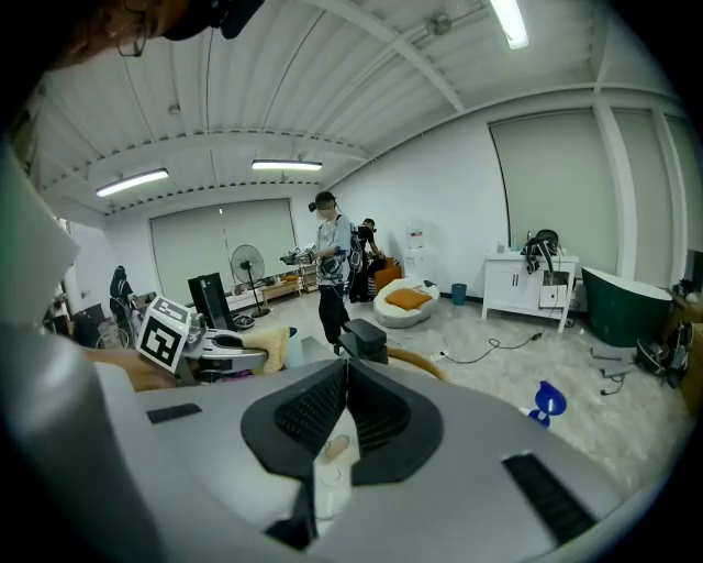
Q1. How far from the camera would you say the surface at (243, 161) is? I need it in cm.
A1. 228.1 centimeters

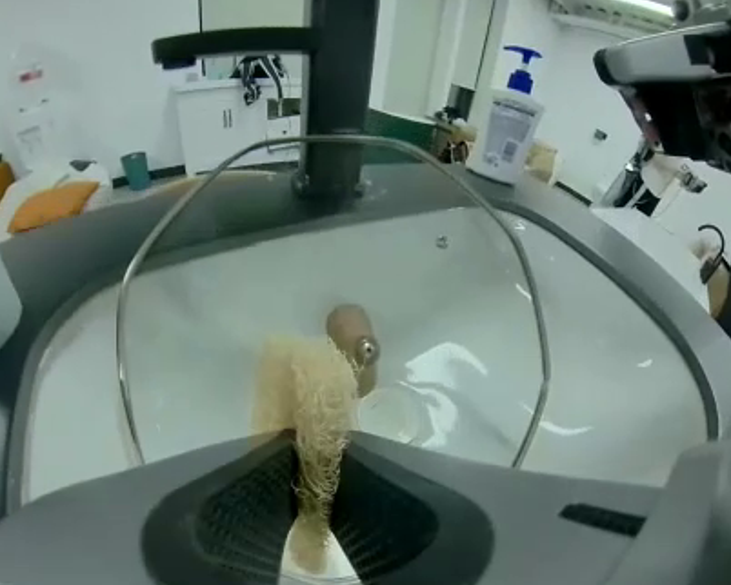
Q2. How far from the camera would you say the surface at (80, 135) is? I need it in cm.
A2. 127.4 centimeters

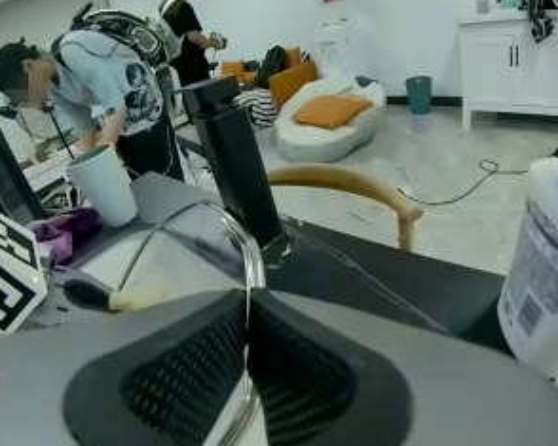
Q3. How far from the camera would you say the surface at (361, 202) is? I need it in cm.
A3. 155.7 centimeters

